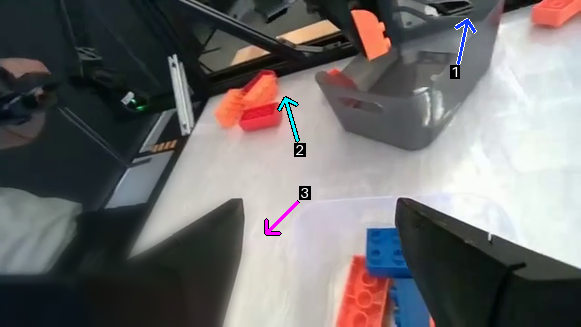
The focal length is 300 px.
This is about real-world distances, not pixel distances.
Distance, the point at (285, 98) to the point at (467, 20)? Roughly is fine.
11 inches
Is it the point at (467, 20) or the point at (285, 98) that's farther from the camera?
The point at (285, 98)
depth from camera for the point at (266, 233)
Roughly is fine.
13 inches
